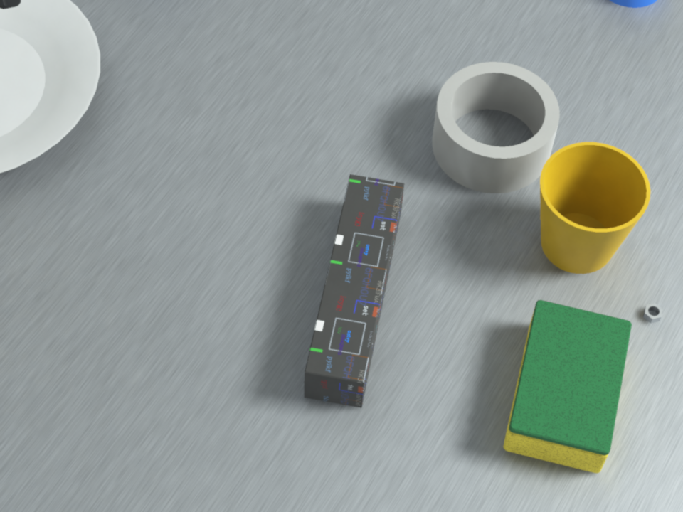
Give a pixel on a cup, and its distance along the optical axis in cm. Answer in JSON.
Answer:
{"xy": [589, 200], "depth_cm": 108.9}

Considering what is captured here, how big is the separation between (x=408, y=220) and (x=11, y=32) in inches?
15.34

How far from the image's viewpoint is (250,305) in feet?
3.454

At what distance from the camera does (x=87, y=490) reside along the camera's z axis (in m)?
0.968

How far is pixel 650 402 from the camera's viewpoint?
1.017 metres

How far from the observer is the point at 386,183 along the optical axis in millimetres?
1067

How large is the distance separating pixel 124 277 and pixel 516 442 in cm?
32.8

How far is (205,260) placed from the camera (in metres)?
1.074

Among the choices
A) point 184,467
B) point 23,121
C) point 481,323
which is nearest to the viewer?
point 184,467

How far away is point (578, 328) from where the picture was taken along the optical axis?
39.59 inches

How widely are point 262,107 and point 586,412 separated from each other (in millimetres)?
386

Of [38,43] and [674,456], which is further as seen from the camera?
[38,43]

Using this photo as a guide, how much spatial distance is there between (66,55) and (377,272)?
1.149 feet

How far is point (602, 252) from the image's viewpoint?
40.95 inches

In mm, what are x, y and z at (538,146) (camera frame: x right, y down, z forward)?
(156, -87, 1082)

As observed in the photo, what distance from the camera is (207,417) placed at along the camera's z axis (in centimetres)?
100.1

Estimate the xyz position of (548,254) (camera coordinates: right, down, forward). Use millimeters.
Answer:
(163, -1, 1077)

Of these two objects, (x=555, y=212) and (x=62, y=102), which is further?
(x=62, y=102)
